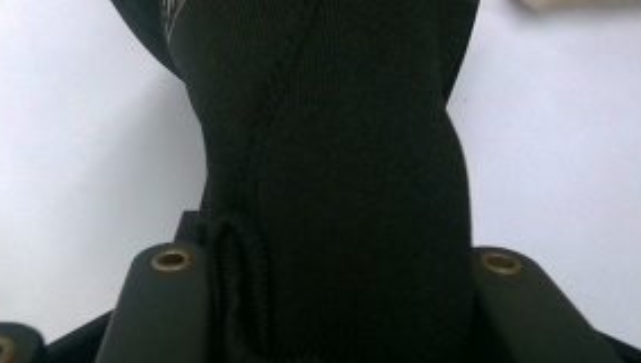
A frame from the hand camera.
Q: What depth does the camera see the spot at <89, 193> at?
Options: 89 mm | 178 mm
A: 178 mm
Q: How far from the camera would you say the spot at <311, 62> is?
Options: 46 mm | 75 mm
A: 75 mm
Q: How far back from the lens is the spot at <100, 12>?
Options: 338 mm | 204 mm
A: 204 mm
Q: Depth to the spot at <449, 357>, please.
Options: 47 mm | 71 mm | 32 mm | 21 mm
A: 71 mm
